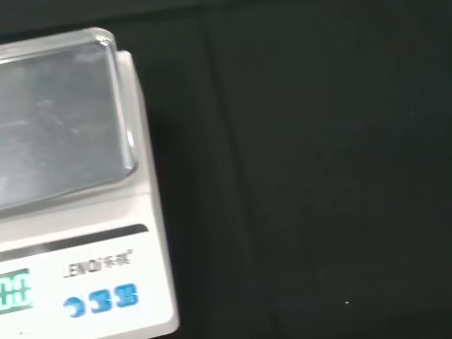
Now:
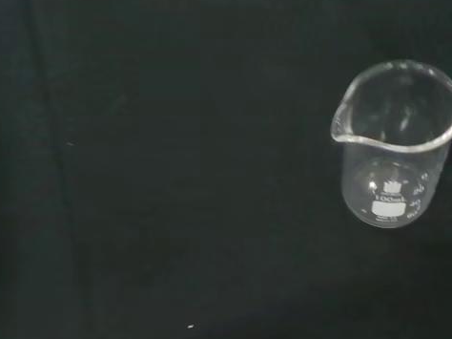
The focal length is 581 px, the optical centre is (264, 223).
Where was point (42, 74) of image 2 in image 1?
[229, 108]
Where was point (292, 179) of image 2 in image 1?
[424, 206]
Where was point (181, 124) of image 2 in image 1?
[337, 157]
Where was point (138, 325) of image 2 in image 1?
[307, 296]
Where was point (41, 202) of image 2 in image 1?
[231, 200]
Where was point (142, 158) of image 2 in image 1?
[307, 178]
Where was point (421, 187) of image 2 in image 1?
out of view
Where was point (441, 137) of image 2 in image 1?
out of view
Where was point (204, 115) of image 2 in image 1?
[355, 152]
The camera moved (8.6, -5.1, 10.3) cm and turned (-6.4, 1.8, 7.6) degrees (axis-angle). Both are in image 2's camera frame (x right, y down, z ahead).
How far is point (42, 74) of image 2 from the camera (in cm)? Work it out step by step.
Match in image 1: (229, 108)
Lens distortion: small
Corrected for the turn = (229, 108) rotated by (6.4, -1.8, -7.6) degrees = (190, 46)
Shift in x = 190 - 42 = 148 px
Pixels from centre = 190 - 264 = -74 px
Depth = (focal length · move right - pixels from centre · move ahead) / shift = (581 · 8.6 - (-74) · 10.3) / 148 = (4996.6 - (-762.2)) / 148 = 5758.8 / 148 = 38.9 cm
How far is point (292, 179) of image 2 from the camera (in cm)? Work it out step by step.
Match in image 1: (424, 206)
Lens distortion: small
Corrected for the turn = (424, 206) rotated by (6.4, -1.8, -7.6) degrees = (398, 121)
Shift in x = 398 - 292 = 106 px
Pixels from centre = 398 - 264 = 134 px
Depth = (focal length · move right - pixels from centre · move ahead) / shift = (581 · 8.6 - 134 · 10.3) / 106 = (4996.6 - 1380.2) / 106 = 3616.4 / 106 = 34.1 cm
